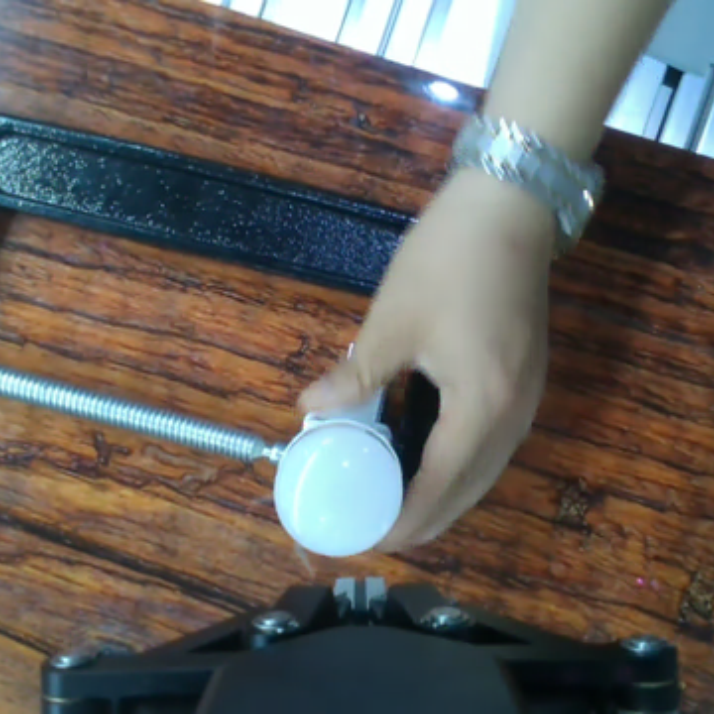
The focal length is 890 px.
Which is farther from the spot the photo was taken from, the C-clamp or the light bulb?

C-clamp

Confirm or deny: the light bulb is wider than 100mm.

No.

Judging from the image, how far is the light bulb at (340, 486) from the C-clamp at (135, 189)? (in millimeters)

187

